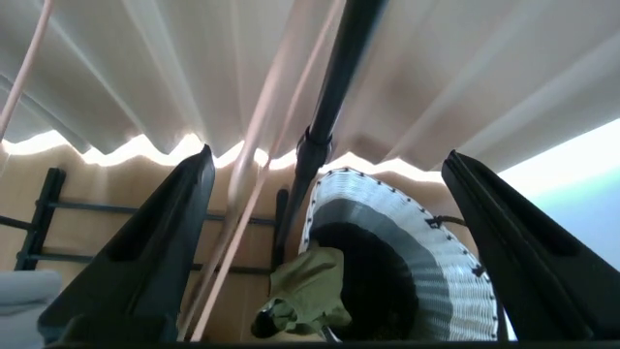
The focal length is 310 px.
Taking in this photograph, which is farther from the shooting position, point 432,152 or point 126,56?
point 432,152

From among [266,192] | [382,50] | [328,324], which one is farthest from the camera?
[266,192]

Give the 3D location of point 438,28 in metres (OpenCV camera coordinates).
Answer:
(0.264, -0.301, 0.638)

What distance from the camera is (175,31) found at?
0.607m

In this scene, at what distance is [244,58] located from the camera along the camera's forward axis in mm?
679

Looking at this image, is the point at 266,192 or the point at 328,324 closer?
the point at 328,324

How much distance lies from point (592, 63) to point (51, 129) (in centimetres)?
136.4

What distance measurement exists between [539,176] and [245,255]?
2.879 ft

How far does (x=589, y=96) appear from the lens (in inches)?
26.74

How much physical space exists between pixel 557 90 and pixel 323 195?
0.579 m

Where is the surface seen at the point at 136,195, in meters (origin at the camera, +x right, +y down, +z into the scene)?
(-0.525, 0.059, 0.952)

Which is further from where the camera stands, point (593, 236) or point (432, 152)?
point (432, 152)

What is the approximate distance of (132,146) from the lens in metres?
0.999

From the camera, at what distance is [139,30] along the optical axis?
1.960 ft

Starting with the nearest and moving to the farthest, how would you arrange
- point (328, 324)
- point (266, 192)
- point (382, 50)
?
point (328, 324), point (382, 50), point (266, 192)

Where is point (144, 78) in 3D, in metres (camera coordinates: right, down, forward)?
(-0.386, -0.231, 0.736)

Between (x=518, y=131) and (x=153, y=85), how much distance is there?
3.159ft

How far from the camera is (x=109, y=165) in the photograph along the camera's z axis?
0.971m

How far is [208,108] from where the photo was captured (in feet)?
2.865

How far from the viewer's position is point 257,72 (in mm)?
722

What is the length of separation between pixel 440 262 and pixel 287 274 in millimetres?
379

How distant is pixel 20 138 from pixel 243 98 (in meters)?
0.707

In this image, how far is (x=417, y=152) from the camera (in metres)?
1.059
